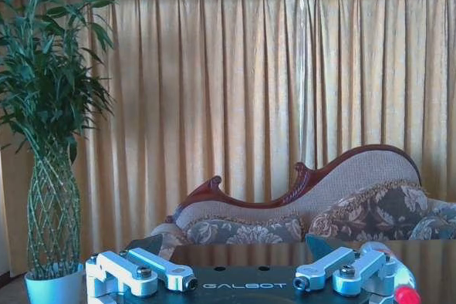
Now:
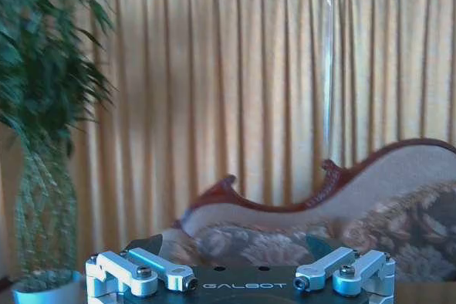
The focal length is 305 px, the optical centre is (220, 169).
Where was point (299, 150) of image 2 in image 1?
[277, 155]
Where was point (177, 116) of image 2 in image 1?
[168, 124]
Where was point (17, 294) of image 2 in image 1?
[28, 281]
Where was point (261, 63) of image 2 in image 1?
[243, 78]
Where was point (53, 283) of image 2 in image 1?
[60, 272]
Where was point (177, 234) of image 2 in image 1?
[170, 227]
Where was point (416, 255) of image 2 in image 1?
[368, 239]
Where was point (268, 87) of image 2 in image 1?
[249, 99]
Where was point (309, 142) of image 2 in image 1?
[286, 147]
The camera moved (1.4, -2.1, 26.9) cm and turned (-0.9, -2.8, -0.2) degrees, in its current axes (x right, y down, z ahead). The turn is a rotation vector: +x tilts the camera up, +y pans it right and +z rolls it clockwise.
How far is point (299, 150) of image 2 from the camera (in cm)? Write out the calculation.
Same point in image 1: (277, 155)
Lens distortion: small
Without the rotation = (277, 155) rotated by (0.9, 2.8, 0.2) degrees = (293, 150)
Shift in x = 293 - 299 = -6 px, too small to triangulate
Depth ≈ 223.3 cm
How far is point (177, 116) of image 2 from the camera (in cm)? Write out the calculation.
Same point in image 1: (168, 124)
Lens distortion: small
Without the rotation = (168, 124) rotated by (0.9, 2.8, 0.2) degrees = (183, 119)
Shift in x = 183 - 177 = 6 px, too small to triangulate
Depth ≈ 228.2 cm
